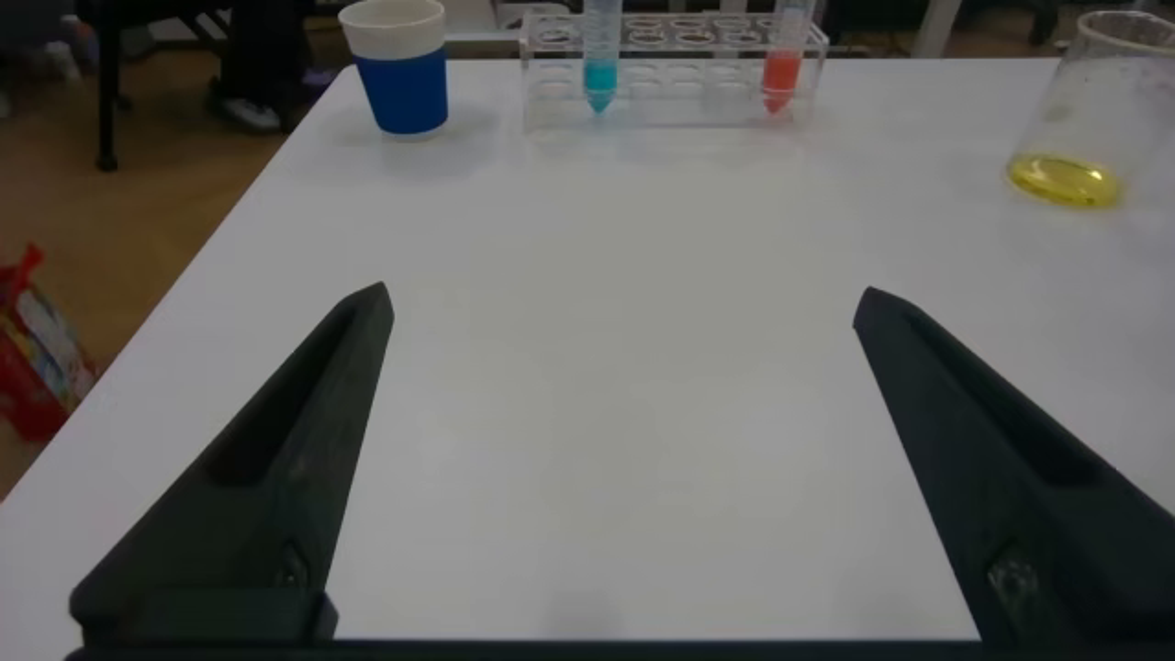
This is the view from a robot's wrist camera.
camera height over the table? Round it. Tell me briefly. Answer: The camera is 22cm above the table.
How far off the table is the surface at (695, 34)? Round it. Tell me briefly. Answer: Relative to the table, the height of the surface at (695, 34) is 6cm.
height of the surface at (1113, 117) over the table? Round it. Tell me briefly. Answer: Measured up from the table, the surface at (1113, 117) is at 6cm.
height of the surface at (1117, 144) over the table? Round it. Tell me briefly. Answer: Measured up from the table, the surface at (1117, 144) is at 5cm.
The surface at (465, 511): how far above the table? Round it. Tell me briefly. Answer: Relative to the table, the height of the surface at (465, 511) is 0cm.
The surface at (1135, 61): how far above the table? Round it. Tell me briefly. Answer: Relative to the table, the height of the surface at (1135, 61) is 10cm.
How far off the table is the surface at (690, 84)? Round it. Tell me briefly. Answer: The surface at (690, 84) is 2cm above the table.
